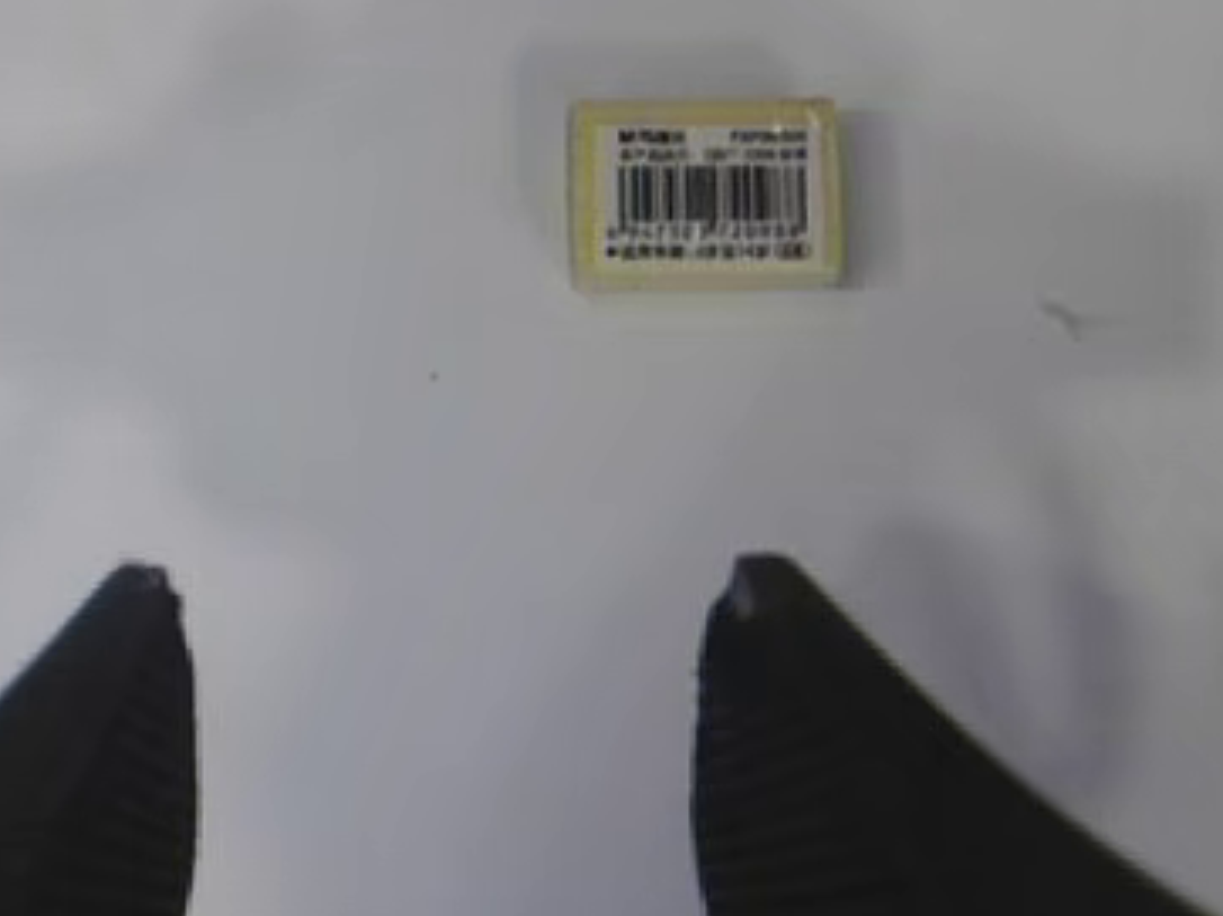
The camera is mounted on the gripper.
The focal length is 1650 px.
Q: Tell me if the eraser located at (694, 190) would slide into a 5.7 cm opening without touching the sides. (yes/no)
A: yes
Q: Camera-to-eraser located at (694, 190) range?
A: about 20.0 cm
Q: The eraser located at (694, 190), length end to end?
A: about 3.2 cm
